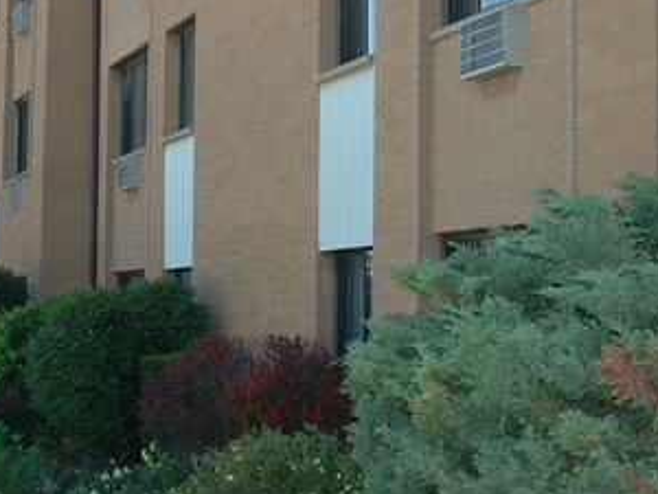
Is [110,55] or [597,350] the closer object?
[597,350]

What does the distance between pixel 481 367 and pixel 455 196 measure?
565 centimetres

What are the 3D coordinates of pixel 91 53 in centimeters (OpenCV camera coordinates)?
(-404, -328, 2084)

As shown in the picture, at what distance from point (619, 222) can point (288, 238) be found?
329 inches

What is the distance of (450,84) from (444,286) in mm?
5192

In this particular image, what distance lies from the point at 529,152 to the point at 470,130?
0.91 metres

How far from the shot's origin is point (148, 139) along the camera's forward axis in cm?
1766

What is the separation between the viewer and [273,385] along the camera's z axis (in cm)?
996

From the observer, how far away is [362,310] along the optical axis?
11817mm

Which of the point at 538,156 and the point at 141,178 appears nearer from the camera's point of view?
the point at 538,156

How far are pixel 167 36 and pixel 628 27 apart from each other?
9.94 m

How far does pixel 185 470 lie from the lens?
10.9 meters

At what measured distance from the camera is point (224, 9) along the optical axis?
14846mm

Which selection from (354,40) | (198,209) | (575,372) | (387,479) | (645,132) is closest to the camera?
(575,372)

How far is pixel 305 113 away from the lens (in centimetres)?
1267

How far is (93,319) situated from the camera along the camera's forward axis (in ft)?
43.9

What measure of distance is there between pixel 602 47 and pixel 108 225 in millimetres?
12539

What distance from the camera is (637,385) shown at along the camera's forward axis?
3.76m

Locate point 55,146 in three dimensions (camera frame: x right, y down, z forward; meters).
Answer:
(-4.58, -1.69, 20.63)

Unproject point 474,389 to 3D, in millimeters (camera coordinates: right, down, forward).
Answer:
(540, 528, 4516)

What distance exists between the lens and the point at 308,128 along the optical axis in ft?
41.3

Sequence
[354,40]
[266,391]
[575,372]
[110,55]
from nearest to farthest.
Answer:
[575,372], [266,391], [354,40], [110,55]

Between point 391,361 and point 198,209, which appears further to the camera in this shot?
point 198,209
